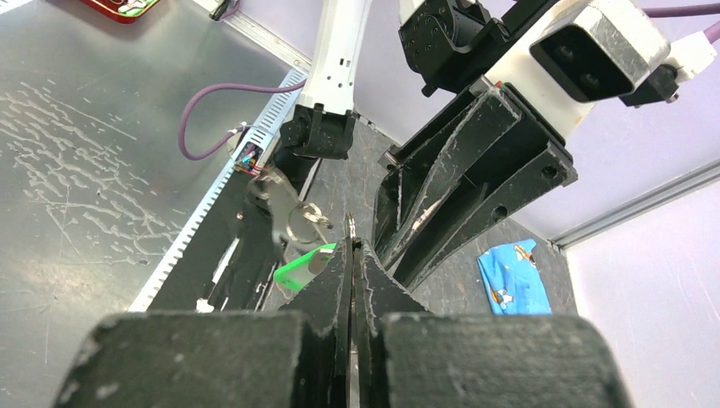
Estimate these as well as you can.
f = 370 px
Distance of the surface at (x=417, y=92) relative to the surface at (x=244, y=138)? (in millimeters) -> ~396 mm
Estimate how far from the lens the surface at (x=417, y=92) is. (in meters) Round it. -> Close to 0.79 m.
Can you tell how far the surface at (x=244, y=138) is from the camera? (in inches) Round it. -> Somewhere near 23 in.
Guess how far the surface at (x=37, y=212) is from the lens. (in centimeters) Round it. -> Around 39 cm.
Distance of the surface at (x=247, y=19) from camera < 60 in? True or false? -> True
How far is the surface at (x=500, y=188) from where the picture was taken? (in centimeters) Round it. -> Around 20 cm.
